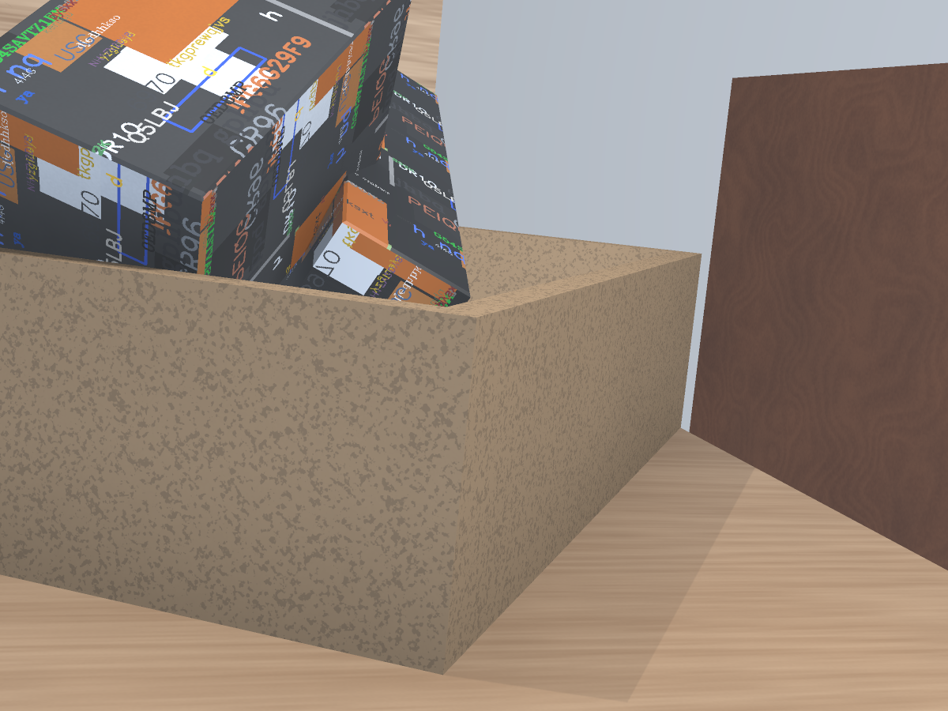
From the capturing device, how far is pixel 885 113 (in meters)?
0.789

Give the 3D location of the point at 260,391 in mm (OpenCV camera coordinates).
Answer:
(-45, 8, 269)

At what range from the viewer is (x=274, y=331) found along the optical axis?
26.6 centimetres

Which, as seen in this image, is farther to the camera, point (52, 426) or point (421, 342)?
point (52, 426)

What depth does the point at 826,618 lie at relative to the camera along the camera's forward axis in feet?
1.050

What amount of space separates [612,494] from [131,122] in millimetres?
205

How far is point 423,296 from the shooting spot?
35.3cm

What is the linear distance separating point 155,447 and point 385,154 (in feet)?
0.536

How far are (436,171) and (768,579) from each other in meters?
0.176

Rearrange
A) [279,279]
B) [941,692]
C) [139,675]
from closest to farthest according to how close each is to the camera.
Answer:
[139,675], [941,692], [279,279]

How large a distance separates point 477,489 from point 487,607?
0.036 meters

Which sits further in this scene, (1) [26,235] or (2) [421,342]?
(1) [26,235]

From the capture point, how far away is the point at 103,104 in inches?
11.26

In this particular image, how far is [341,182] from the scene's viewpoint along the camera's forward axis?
37.0cm

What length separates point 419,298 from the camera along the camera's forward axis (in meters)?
0.353

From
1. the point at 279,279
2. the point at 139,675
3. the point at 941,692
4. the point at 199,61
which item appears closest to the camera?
the point at 139,675

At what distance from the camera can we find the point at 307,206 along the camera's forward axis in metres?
0.348

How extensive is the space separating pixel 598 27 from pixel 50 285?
4276 millimetres

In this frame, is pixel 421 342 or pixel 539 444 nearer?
pixel 421 342

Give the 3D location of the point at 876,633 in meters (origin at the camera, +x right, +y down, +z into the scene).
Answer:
(0.099, 0.068, 0.312)

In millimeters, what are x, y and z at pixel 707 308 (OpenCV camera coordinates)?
(185, -37, 1008)

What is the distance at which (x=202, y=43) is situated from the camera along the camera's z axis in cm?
30.8

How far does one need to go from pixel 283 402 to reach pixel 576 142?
14.057 feet
